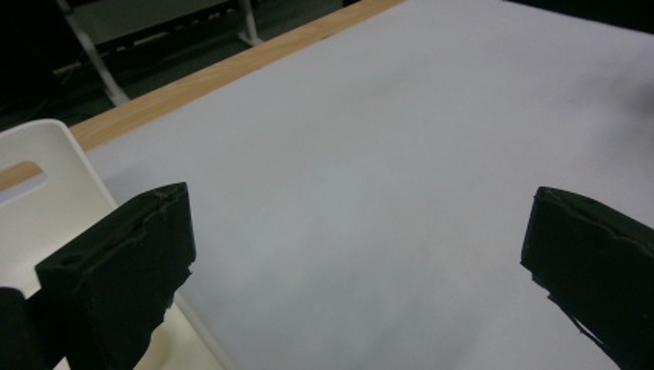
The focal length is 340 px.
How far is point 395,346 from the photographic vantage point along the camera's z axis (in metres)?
0.202

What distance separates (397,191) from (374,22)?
1.135 ft

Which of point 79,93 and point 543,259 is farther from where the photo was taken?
point 79,93

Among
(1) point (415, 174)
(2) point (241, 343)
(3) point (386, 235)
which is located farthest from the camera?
(1) point (415, 174)

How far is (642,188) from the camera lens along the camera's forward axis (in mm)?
274

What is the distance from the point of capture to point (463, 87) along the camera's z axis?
0.385 metres

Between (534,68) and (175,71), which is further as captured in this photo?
(175,71)

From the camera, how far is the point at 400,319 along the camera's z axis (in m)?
0.212

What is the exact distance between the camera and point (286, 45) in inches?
20.63

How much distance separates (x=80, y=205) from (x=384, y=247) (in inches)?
9.15

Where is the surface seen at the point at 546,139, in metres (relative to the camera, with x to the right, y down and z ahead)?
(0.211, -0.044, 0.319)

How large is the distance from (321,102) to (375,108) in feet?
0.200

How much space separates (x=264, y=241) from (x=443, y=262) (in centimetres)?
13.2

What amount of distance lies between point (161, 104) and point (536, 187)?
433mm

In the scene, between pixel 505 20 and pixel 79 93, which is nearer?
pixel 505 20

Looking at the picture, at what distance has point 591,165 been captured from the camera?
11.53 inches

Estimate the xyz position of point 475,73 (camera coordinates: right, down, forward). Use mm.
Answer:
(180, -136, 404)

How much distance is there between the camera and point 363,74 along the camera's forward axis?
1.357 ft

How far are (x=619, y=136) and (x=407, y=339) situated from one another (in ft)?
0.958

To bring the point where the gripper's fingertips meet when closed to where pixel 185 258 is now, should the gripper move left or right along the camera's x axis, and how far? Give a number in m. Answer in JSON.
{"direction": "left", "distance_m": 0.044}

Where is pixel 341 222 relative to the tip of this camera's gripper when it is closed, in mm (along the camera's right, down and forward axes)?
(2, 22, 152)

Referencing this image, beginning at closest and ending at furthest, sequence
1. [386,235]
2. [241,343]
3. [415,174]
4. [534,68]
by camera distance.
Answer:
[241,343] → [386,235] → [415,174] → [534,68]

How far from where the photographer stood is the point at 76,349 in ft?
0.184

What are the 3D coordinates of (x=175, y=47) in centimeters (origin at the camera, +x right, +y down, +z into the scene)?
(-88.5, -80.6, 193.9)

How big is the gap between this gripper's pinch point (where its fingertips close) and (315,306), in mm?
130

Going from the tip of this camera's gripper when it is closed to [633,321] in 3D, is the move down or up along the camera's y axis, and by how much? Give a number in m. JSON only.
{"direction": "down", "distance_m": 0.018}

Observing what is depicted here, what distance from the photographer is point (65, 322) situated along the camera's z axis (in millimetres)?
55
